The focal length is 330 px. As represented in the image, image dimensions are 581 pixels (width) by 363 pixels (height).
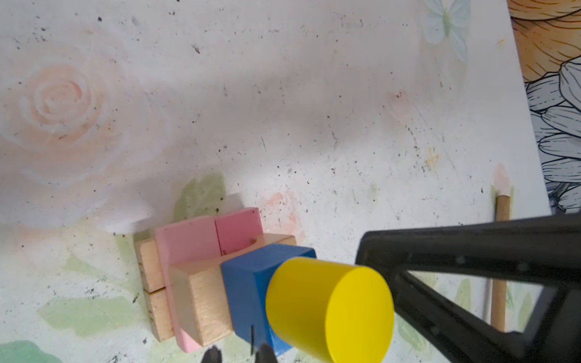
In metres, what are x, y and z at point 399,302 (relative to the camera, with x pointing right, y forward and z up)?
(0.038, 0.126, -0.041)

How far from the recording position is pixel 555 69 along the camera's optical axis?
0.562 metres

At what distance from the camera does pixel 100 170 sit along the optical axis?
0.540ft

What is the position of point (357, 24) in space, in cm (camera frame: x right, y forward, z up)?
(5.7, 30.5, 13.0)

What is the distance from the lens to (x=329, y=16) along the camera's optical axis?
11.17 inches

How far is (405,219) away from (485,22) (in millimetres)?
289

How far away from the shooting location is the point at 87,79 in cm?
16.4

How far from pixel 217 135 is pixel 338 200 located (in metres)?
0.113

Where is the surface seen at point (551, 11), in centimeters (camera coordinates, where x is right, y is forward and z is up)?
(37.5, 54.8, 23.2)

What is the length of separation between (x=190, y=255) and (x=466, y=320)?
4.70 inches

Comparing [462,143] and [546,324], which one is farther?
[462,143]

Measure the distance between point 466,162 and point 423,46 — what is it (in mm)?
129

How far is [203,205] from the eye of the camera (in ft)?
0.655

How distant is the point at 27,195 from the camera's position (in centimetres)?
14.3

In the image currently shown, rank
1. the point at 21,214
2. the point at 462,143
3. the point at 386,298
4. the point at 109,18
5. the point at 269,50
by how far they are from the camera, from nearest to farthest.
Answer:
the point at 386,298, the point at 21,214, the point at 109,18, the point at 269,50, the point at 462,143

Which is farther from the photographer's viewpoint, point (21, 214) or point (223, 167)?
point (223, 167)

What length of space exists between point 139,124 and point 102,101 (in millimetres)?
22

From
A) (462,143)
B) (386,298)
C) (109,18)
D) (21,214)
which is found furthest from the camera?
(462,143)

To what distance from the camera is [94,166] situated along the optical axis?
16.3 cm

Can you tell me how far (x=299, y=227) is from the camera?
0.245 m

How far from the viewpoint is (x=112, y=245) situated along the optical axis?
16.5 centimetres

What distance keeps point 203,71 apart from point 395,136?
19.2cm

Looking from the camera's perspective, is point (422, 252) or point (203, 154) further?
point (203, 154)
